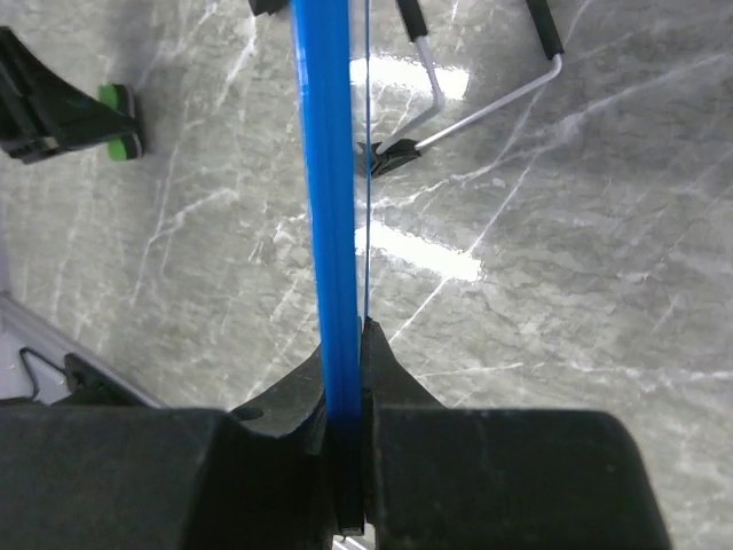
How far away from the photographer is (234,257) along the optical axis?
0.45m

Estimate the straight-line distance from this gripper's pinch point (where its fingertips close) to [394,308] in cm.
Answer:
22.8

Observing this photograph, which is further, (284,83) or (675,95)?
(284,83)

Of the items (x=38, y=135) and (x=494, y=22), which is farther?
(x=38, y=135)

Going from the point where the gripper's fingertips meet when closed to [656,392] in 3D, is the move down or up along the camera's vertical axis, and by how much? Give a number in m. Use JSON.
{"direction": "down", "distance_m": 0.061}

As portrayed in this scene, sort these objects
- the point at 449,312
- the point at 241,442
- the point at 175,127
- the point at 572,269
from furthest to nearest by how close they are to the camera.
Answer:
the point at 175,127, the point at 449,312, the point at 572,269, the point at 241,442

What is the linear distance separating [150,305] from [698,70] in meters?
0.56

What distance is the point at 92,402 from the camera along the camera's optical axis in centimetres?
60.9

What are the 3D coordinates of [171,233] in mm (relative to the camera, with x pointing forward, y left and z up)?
(489, 223, 43)

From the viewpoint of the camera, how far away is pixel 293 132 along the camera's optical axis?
37.9 centimetres

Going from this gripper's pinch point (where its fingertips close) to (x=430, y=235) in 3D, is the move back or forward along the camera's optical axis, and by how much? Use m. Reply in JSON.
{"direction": "forward", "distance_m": 0.194}

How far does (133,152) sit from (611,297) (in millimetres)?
454

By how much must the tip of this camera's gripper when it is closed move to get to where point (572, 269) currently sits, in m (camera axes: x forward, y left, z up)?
(0.151, -0.137, 0.020)

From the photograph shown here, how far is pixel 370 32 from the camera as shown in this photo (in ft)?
1.06

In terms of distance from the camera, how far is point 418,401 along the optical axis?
8.1 centimetres

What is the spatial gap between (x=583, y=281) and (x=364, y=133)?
19.1 centimetres

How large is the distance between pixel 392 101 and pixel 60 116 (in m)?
0.29

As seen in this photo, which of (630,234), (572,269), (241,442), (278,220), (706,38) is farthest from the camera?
(278,220)

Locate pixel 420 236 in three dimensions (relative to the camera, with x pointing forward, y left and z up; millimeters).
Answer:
(347, -35, 28)

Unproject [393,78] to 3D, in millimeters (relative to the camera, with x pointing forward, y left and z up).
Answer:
(325, -13, 141)

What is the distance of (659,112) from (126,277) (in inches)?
22.21

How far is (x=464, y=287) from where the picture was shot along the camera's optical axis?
341 millimetres

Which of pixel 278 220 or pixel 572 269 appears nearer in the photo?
pixel 572 269

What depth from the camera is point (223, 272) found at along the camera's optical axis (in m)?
0.46

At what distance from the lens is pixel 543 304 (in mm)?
315

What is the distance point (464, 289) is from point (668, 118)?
0.17 meters

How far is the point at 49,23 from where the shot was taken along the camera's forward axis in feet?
1.63
